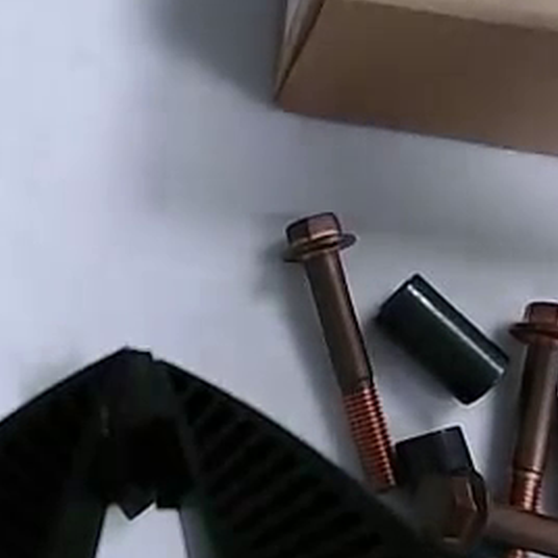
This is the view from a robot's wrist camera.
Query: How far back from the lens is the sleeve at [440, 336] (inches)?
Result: 9.7 inches
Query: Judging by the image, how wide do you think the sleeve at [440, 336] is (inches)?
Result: 0.7 inches
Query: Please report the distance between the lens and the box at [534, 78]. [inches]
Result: 9.4 inches
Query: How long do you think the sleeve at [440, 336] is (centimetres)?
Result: 3.5 centimetres
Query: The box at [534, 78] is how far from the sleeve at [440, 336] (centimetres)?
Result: 7.0 centimetres
